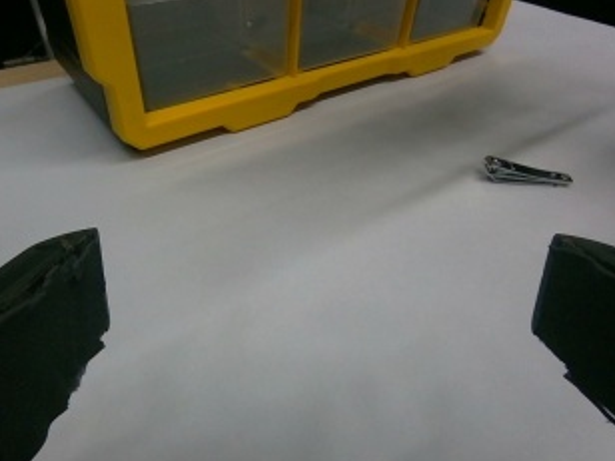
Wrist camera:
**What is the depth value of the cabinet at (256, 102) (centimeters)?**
30.5 centimeters

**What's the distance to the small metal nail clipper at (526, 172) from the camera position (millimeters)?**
284 millimeters

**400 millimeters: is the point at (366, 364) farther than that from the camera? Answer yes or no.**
No

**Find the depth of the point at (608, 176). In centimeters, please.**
30.3 centimeters

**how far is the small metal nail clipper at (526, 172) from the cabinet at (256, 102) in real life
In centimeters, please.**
18.4 centimeters

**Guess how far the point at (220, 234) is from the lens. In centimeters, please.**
23.1 centimeters

